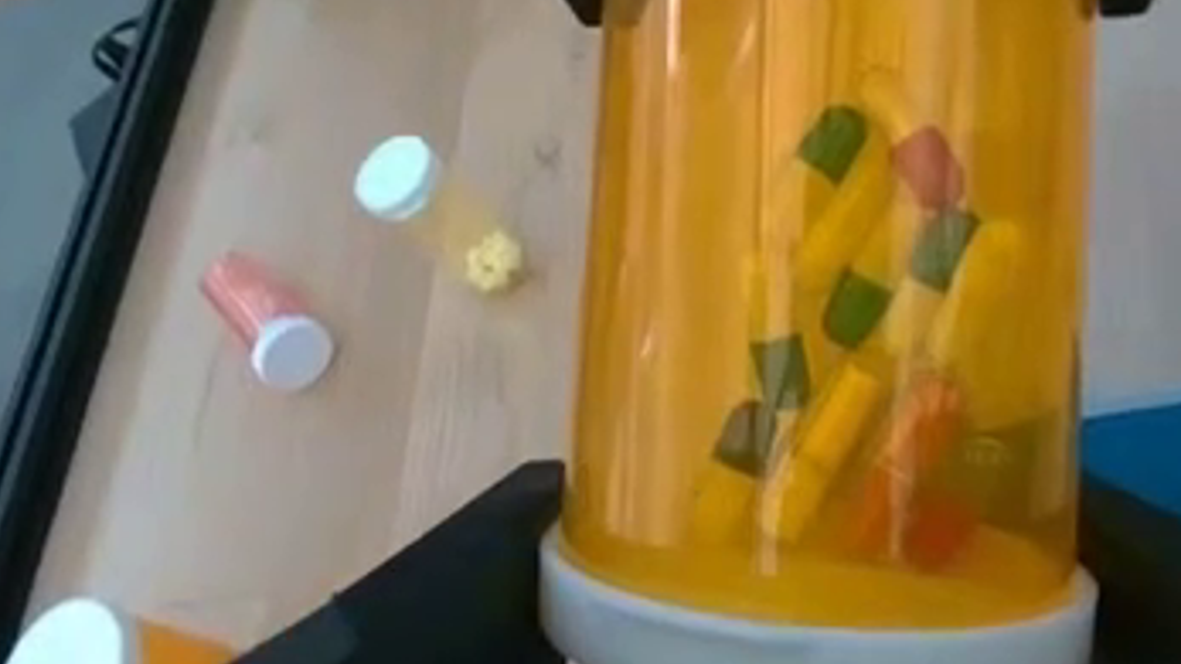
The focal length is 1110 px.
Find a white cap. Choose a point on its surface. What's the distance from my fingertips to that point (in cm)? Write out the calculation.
Where the fingertips would meet: at (805, 515), depth ≈ 11.0 cm
White cap: at (396, 178), depth ≈ 32.8 cm
Ahead = object depth − fingertip depth = 32.8 − 11.0 = 21.8 cm
Right of the fingertips ≈ -10.1 cm
Down from the fingertips ≈ -6.2 cm
Straight-line distance = √(ahead² + right² + down²) = √(21.8² + (-10.1)² + (-6.2)²) = 24.8 cm
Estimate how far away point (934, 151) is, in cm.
7.7
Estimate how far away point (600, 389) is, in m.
0.083
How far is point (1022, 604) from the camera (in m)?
0.077
